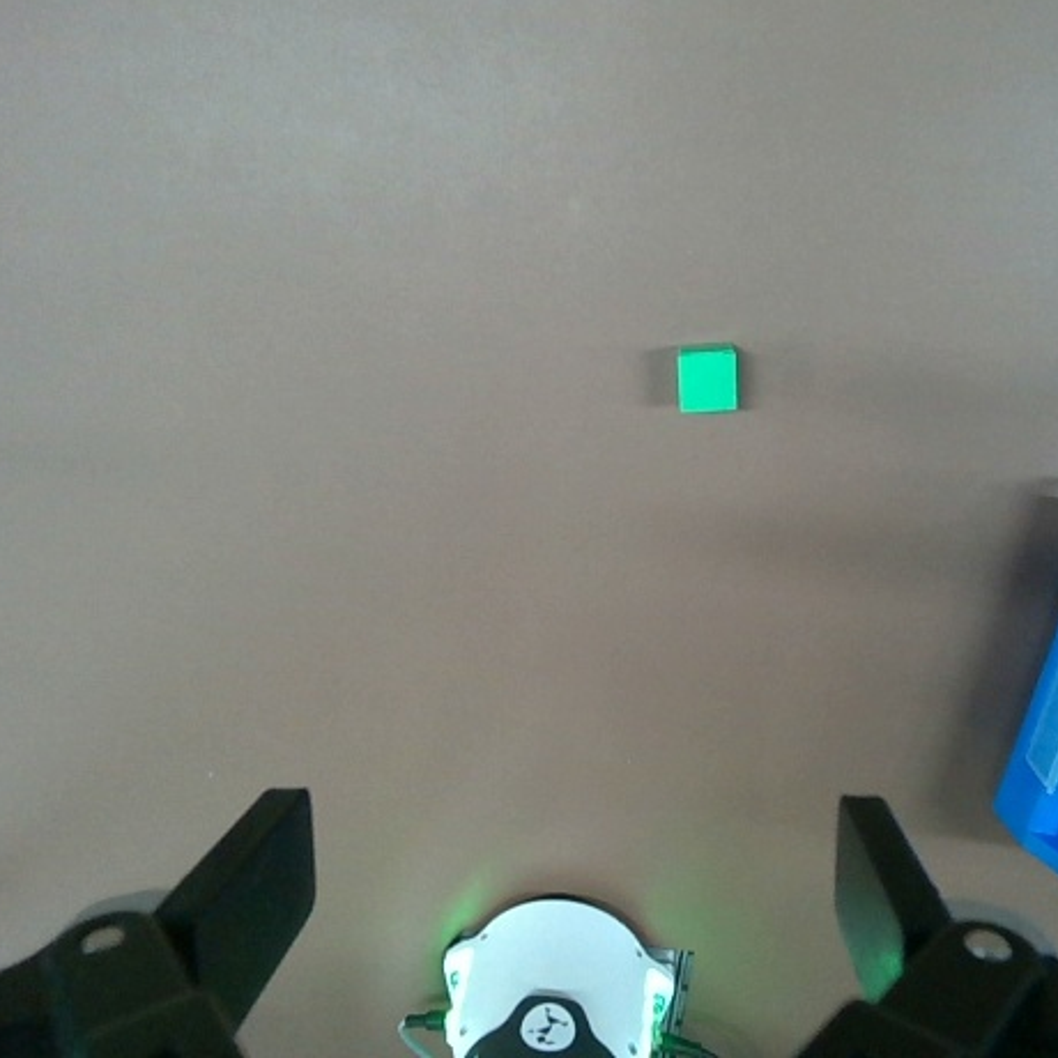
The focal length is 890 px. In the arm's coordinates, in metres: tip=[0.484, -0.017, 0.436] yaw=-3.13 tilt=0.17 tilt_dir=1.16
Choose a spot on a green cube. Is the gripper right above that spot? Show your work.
Green cube: pixel (704, 380)
Where the gripper would land: (662, 453)
Offset right in the image ≈ 0.028 m
Offset up in the image ≈ 0.050 m
Image right, in the arm's axes = (cos(yaw), sin(yaw)) = (cos(-3.13), sin(-3.13)) = (-1.000, -0.012)
Image up, in the arm's axes = (-sin(yaw), cos(yaw)) = (0.012, -1.000)
Move = offset right × image right + offset up × image up = 0.028 × (-1.000, -0.012) + 0.050 × (0.012, -1.000) = (-0.027, -0.050) m
New position = tip + move = (0.484, -0.017) + (-0.027, -0.050) = (0.457, -0.067) m
Length of the move = √((-0.027)² + (-0.050)²) = 0.057 m
Lined up (within 0.02 m)? 0.057 ≥ 0.02, so no
